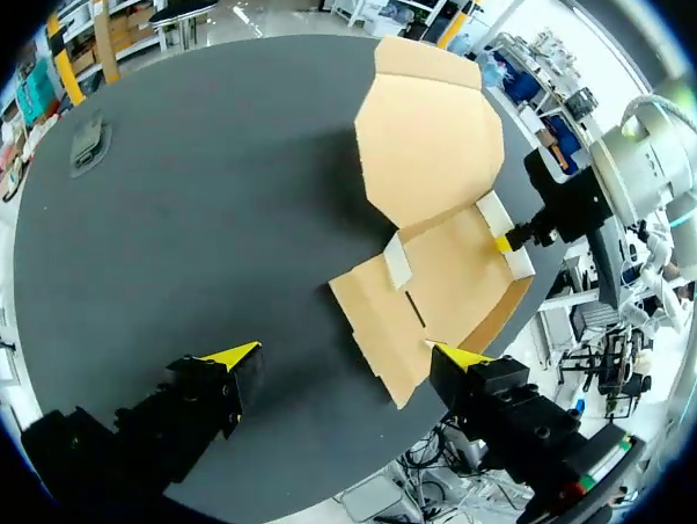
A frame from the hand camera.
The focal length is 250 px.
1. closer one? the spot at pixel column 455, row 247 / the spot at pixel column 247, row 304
the spot at pixel column 247, row 304
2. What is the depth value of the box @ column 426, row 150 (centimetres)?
19.7 centimeters
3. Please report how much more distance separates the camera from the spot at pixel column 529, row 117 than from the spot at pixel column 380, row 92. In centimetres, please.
230.9 centimeters
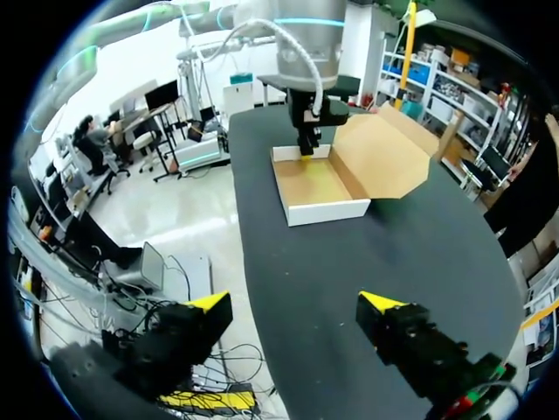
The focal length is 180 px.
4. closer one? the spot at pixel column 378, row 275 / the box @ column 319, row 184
the spot at pixel column 378, row 275
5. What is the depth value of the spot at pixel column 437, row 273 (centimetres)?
24.8 centimeters
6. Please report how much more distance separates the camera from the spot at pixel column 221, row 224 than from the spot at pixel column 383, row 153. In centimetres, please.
94.7 centimeters
